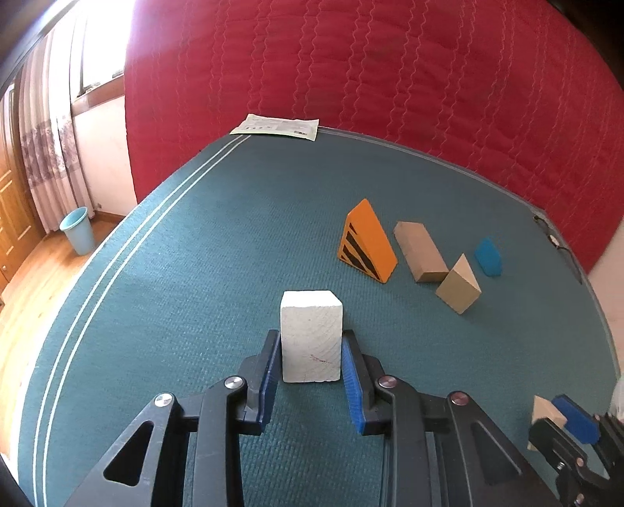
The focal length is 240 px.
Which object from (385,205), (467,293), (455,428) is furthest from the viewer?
(385,205)

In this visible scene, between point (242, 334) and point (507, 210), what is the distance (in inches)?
18.07

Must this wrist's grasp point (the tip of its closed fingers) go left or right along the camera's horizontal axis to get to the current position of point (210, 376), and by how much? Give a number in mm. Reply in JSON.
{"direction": "left", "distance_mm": 55}

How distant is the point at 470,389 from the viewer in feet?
0.39

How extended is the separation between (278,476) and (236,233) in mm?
171

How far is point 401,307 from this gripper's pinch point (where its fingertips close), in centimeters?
6.8

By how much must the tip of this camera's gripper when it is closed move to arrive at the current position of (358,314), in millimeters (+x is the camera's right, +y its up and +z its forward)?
(29, 8, 20)

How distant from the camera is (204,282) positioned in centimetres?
15.1

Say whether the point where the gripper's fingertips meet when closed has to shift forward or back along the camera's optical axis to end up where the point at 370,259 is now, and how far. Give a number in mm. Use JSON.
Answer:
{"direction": "forward", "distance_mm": 30}

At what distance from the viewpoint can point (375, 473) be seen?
0.285 ft

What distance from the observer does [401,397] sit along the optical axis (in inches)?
2.71

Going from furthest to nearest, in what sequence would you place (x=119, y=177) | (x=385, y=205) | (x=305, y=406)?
(x=119, y=177) > (x=385, y=205) > (x=305, y=406)

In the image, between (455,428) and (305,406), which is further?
(305,406)

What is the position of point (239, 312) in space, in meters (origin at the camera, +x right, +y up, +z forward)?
(-0.045, -0.023, 0.141)

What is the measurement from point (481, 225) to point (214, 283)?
317mm

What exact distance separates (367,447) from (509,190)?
61.1 cm

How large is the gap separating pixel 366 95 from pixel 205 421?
1.708 ft

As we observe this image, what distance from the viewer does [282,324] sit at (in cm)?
11.1

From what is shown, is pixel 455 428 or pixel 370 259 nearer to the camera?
pixel 455 428

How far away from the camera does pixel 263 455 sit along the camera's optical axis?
8.9cm

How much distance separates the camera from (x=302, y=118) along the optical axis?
424 mm

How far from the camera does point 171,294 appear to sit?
14.0cm

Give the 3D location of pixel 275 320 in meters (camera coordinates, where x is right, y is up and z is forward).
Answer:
(-0.022, -0.028, 0.140)

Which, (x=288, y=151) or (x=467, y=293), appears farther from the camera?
(x=288, y=151)

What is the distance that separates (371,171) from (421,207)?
8.8 cm

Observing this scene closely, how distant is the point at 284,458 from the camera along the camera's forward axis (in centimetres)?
9.0

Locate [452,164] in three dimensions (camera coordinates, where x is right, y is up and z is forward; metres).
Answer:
(0.292, 0.228, 0.406)
